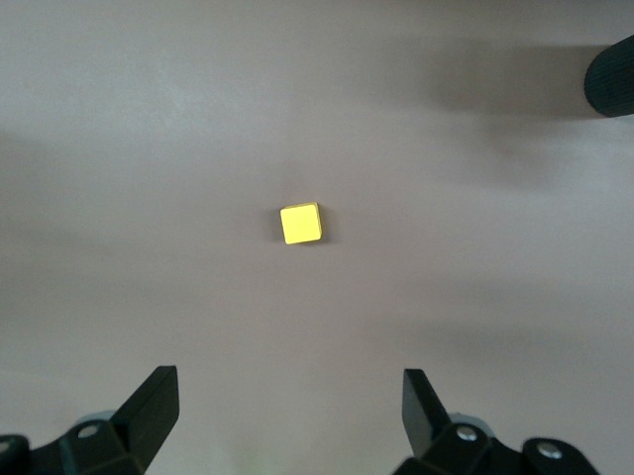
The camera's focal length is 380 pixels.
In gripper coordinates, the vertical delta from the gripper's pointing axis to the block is 1.8 in up.
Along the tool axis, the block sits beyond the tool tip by 14.9 in.
